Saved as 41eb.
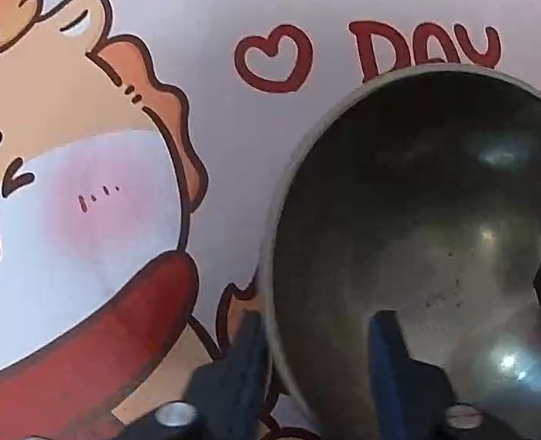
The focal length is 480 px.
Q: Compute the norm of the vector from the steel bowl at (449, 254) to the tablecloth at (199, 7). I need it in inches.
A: 5.2
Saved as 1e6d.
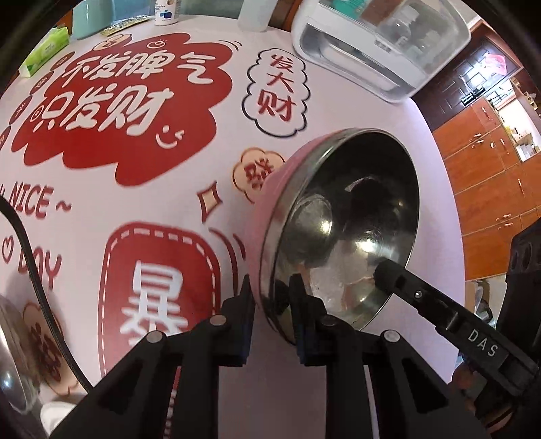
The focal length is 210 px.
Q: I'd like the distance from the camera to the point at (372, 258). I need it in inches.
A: 5.6
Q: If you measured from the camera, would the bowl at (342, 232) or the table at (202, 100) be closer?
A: bowl
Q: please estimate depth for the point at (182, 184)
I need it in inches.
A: 6.1
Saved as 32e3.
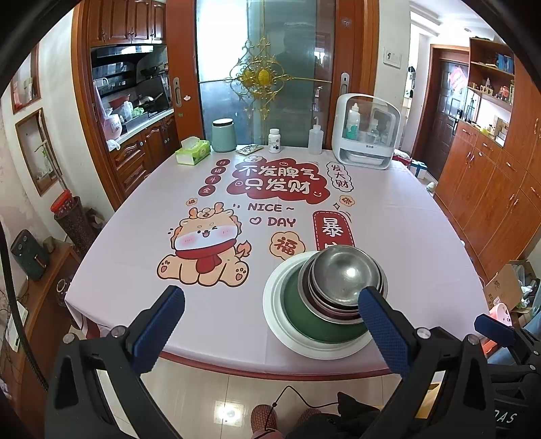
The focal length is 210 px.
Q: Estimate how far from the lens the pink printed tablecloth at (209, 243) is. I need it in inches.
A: 18.8
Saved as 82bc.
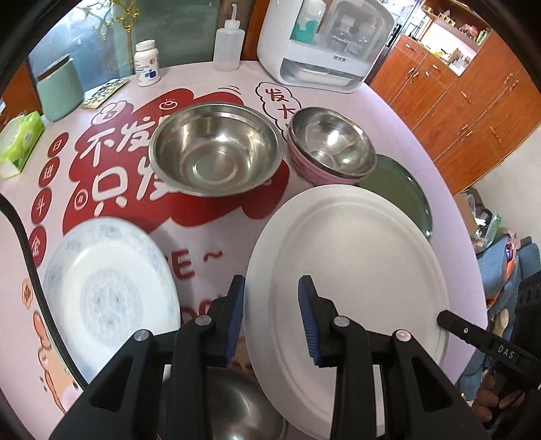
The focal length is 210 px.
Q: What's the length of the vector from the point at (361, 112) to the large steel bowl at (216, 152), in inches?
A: 14.9
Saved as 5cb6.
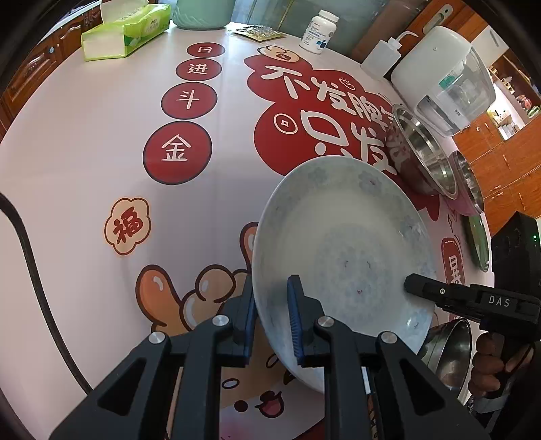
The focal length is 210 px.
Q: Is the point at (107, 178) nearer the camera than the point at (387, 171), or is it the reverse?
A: point at (107, 178)
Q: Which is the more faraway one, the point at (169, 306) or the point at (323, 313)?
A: point at (169, 306)
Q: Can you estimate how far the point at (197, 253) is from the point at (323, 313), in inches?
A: 3.3
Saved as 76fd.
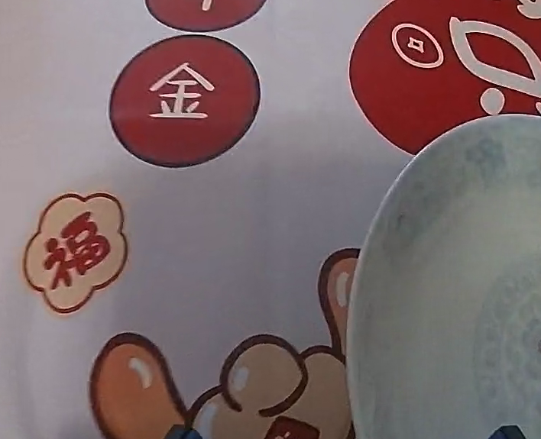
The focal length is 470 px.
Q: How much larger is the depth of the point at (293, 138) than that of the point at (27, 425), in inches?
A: 2.0
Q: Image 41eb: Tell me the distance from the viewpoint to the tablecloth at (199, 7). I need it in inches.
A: 6.9
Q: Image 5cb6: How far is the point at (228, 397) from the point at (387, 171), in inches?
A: 11.0
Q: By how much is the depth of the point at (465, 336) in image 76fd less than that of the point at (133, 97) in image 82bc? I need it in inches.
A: 5.7
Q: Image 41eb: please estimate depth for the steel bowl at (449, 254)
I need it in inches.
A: 5.7
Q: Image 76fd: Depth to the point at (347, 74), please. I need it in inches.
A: 7.3
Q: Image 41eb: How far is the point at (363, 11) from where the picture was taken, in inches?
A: 7.1
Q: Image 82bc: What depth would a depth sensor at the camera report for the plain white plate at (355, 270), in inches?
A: 6.6
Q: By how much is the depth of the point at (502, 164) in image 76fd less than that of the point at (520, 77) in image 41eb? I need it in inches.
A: 1.3
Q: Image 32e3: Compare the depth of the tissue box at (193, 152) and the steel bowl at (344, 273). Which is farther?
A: tissue box
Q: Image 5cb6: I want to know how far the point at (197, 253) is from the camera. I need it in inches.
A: 4.9
